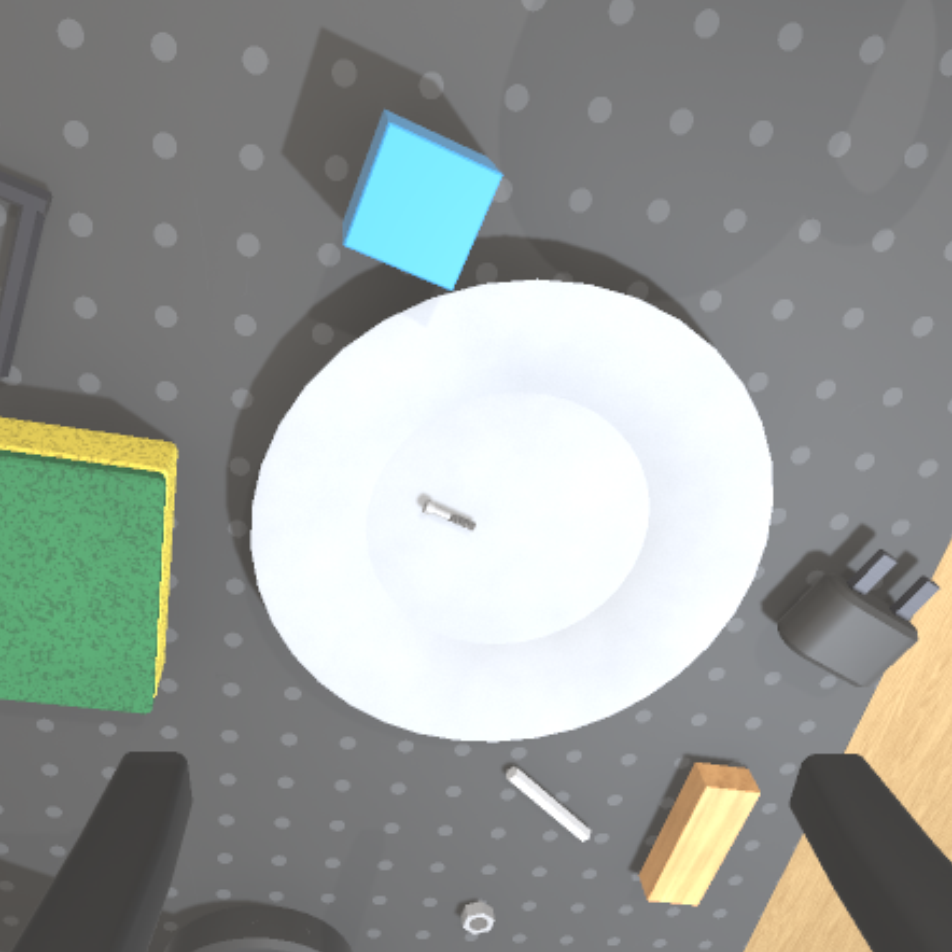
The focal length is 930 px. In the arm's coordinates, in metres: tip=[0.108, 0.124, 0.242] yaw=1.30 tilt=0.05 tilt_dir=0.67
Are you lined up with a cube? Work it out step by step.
Cube: pixel (418, 201)
Spot straight below the gripper: (416, 378)
Gap right in the picture: about -0.002 m
Gap up in the picture: about 0.052 m
Picture right, in the arm's axes = (cos(yaw), sin(yaw)) = (cos(1.30), sin(1.30)) = (0.267, 0.964)
Picture up, in the arm's axes = (-sin(yaw), cos(yaw)) = (-0.964, 0.267)
Move = gap right * picture right + gap up * picture up = -0.002 * (0.267, 0.964) + 0.052 * (-0.964, 0.267) = (-0.051, 0.012) m
Target = tip + move = (0.108, 0.124) + (-0.051, 0.012) = (0.057, 0.136) m
Distance to move = sqrt((-0.051)^2 + 0.012^2) = 0.052 m
Lined up (within 0.02 m)? 0.052 >= 0.02, so no
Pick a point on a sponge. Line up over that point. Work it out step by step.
Sponge: pixel (65, 563)
Spot straight below the gripper: (416, 378)
Gap right in the picture: about -0.106 m
Gap up in the picture: about -0.052 m
Picture right, in the arm's axes = (cos(yaw), sin(yaw)) = (cos(1.30), sin(1.30)) = (0.267, 0.964)
Picture up, in the arm's axes = (-sin(yaw), cos(yaw)) = (-0.964, 0.267)
Move = gap right * picture right + gap up * picture up = -0.106 * (0.267, 0.964) + (-0.052) * (-0.964, 0.267) = (0.022, -0.116) m
Target = tip + move = (0.108, 0.124) + (0.022, -0.116) = (0.130, 0.008) m
Distance to move = sqrt(0.022^2 + (-0.116)^2) = 0.118 m
Lined up before moving (within 0.02 m)? 0.118 >= 0.02, so no
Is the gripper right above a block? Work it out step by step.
Block: pixel (698, 832)
Spot straight below the gripper: (416, 378)
Gap right in the picture: about 0.122 m
Gap up in the picture: about -0.192 m
Picture right, in the arm's axes = (cos(yaw), sin(yaw)) = (cos(1.30), sin(1.30)) = (0.267, 0.964)
Picture up, in the arm's axes = (-sin(yaw), cos(yaw)) = (-0.964, 0.267)
Move = gap right * picture right + gap up * picture up = 0.122 * (0.267, 0.964) + (-0.192) * (-0.964, 0.267) = (0.218, 0.066) m
Target = tip + move = (0.108, 0.124) + (0.218, 0.066) = (0.326, 0.190) m
Distance to move = sqrt(0.218^2 + 0.066^2) = 0.228 m
Lined up (within 0.02 m)? 0.228 >= 0.02, so no
